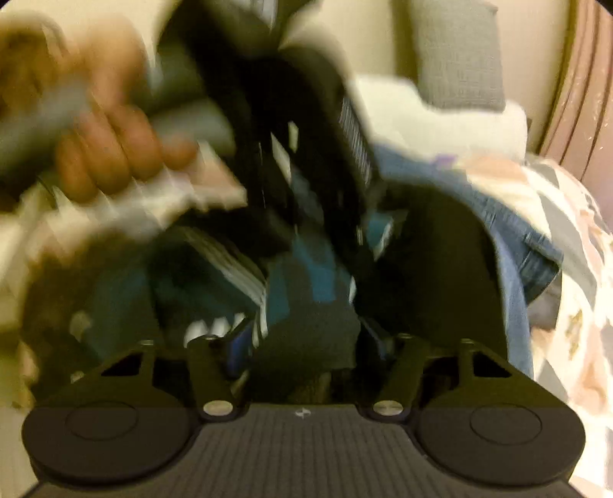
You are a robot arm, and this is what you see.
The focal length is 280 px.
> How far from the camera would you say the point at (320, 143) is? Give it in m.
Roughly 0.11 metres.
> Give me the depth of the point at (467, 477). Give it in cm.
Around 3 centimetres.
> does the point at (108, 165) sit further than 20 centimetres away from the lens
no
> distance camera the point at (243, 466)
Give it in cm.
I'd say 4 centimetres.
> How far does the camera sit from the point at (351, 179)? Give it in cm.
Roughly 12 centimetres from the viewpoint.
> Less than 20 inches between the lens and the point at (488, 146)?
no
